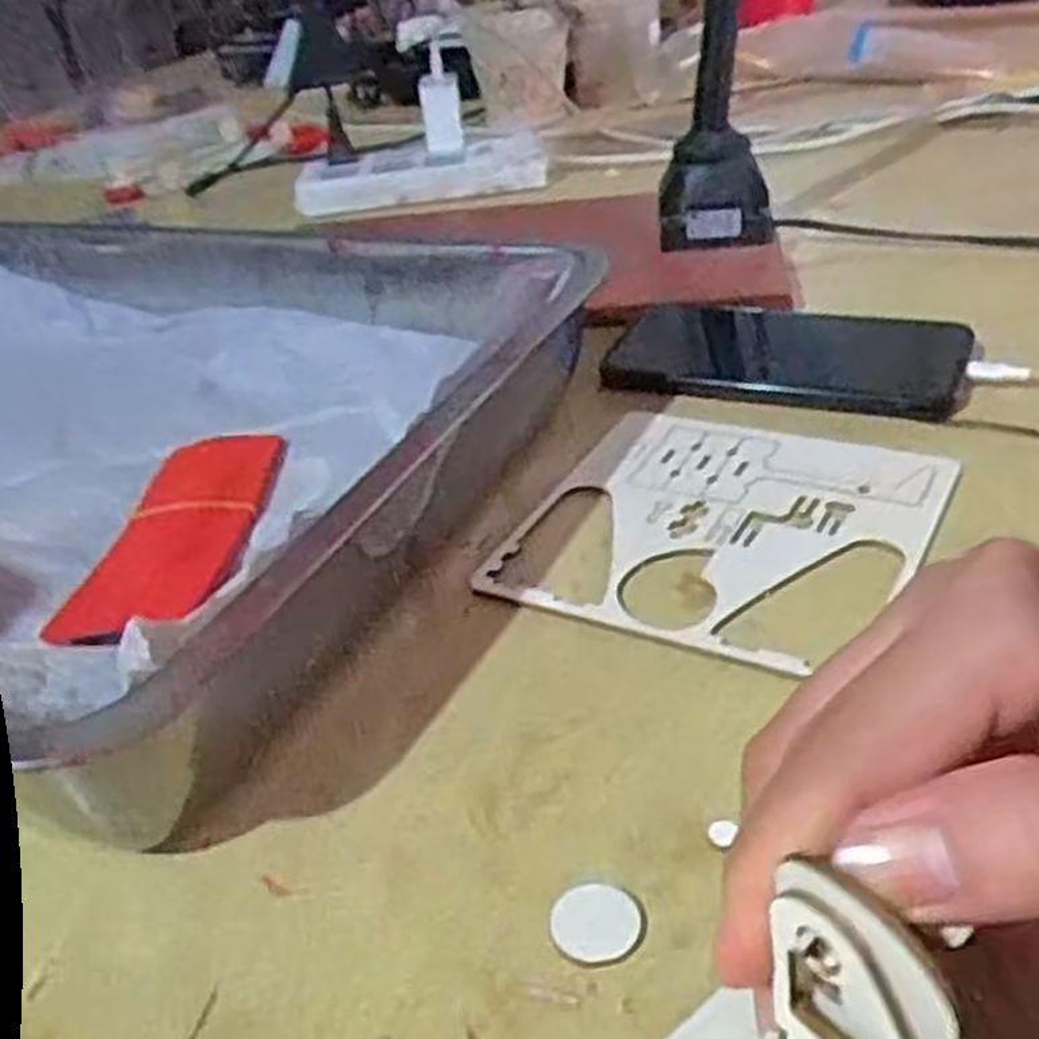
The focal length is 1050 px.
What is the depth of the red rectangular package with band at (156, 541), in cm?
42.7
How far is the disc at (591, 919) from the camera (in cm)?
26.2
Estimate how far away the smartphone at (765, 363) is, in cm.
50.1
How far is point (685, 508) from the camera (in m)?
0.40
